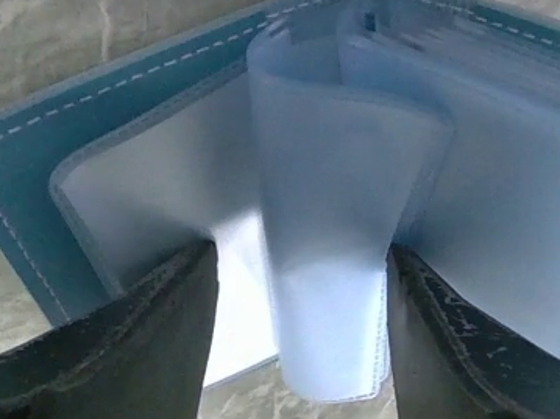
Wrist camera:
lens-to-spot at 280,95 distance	11.6 centimetres
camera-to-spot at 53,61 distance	11.7 centimetres
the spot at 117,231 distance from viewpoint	12.8 centimetres
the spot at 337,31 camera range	11.7 centimetres
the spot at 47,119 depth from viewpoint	11.6 centimetres
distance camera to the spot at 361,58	11.5 centimetres
